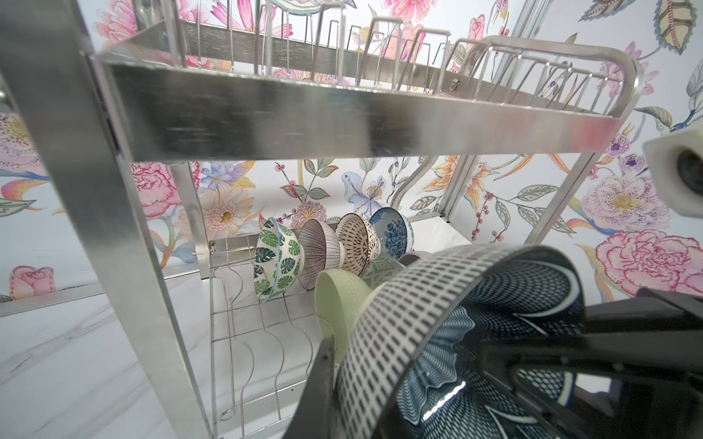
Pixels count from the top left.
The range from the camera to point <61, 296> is 0.395 meters.
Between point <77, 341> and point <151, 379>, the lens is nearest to point <151, 379>.
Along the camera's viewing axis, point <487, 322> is 0.128 meters out.
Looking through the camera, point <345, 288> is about 0.301 meters away.
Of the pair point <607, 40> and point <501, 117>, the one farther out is point <607, 40>.
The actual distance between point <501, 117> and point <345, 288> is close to 0.228 meters.
